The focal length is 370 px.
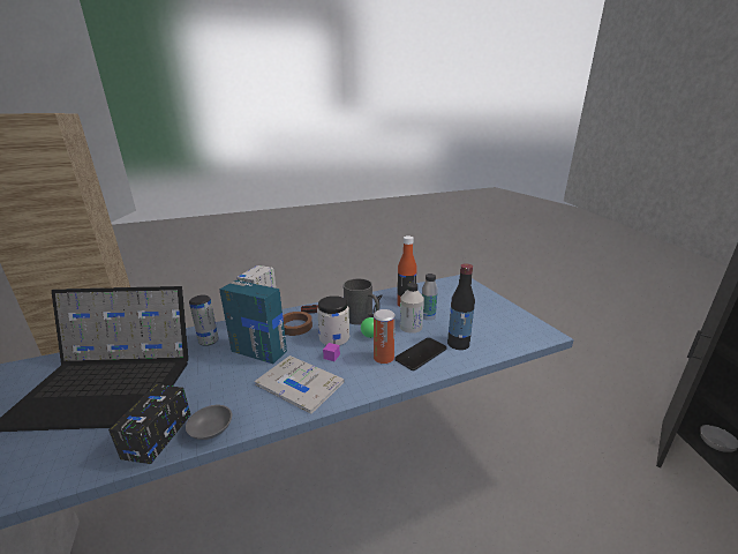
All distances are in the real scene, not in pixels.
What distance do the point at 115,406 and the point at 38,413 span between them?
0.152m

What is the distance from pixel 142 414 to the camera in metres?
0.676

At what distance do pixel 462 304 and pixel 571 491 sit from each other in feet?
2.997

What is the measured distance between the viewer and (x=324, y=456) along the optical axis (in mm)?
1432

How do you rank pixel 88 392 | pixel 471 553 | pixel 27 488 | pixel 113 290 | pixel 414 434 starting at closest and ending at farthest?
pixel 27 488
pixel 88 392
pixel 113 290
pixel 471 553
pixel 414 434

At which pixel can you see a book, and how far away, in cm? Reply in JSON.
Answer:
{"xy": [300, 383], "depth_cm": 84.8}

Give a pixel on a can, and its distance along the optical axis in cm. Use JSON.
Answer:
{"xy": [384, 336], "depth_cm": 88.8}

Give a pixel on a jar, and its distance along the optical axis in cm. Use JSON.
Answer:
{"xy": [333, 320], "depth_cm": 96.1}

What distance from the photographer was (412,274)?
114.7 centimetres

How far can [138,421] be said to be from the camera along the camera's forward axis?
661 millimetres

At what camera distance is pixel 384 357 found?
913mm

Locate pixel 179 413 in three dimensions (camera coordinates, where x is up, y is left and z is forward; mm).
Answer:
(-275, 381, 736)

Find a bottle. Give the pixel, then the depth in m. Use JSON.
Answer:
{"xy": [412, 309], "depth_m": 1.027}

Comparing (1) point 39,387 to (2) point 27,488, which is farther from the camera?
(1) point 39,387

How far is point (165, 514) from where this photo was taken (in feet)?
4.035

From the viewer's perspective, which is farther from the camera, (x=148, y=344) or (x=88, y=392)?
(x=148, y=344)

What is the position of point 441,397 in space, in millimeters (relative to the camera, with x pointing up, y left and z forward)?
(-567, -339, 1723)

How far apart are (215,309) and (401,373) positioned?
1.986 m

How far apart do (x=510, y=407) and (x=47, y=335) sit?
2190mm

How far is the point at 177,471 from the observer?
0.679m

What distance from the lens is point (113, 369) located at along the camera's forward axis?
0.896m
